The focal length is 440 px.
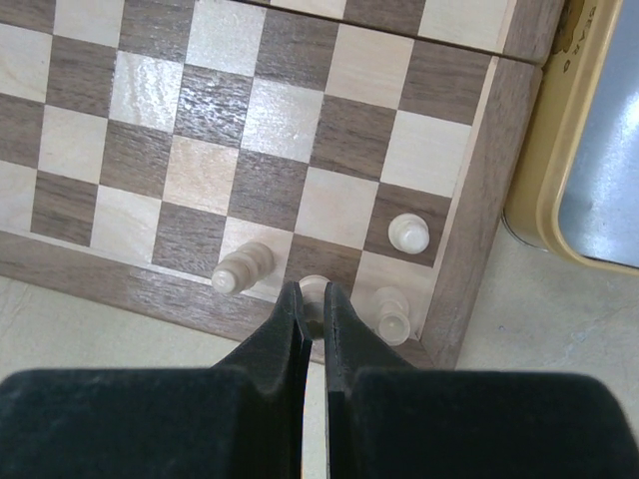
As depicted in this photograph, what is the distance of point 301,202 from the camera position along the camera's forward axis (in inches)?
7.34

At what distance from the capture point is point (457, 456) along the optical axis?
3.0cm

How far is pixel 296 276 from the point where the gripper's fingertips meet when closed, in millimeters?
43

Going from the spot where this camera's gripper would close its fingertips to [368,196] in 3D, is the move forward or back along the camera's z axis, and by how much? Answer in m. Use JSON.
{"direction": "forward", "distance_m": 0.033}

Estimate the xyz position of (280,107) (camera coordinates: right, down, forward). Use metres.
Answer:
(-0.017, -0.055, 0.182)

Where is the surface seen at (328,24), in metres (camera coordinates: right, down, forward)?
(0.004, -0.087, 0.176)

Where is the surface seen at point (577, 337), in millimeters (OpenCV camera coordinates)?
(124, 47, 206)

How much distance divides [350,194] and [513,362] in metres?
0.117

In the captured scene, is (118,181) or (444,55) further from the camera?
(118,181)

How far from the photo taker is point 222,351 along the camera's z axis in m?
0.226

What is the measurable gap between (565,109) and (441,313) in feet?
0.300

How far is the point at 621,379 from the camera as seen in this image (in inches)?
8.10

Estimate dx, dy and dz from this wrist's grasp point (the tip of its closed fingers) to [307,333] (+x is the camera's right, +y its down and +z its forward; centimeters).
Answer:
(-0.1, 0.4, -5.2)

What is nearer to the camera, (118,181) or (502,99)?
(502,99)

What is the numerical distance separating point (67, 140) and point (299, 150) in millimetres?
106

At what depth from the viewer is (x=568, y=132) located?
0.477ft

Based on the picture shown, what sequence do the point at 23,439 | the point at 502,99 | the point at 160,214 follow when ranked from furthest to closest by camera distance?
the point at 160,214 → the point at 502,99 → the point at 23,439

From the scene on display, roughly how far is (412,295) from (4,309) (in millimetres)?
221

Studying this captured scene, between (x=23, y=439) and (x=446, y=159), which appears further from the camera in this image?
(x=446, y=159)

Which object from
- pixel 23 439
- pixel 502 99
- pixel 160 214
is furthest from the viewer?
pixel 160 214

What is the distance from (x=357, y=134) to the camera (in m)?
0.180

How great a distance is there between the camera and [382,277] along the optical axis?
187mm

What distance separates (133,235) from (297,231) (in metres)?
0.076

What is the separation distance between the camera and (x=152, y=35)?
184 mm

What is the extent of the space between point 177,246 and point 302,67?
0.312 feet

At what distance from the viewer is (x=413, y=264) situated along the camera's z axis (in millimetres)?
184

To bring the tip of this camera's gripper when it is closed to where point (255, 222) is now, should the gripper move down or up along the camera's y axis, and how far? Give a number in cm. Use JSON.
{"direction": "up", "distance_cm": 2.5}
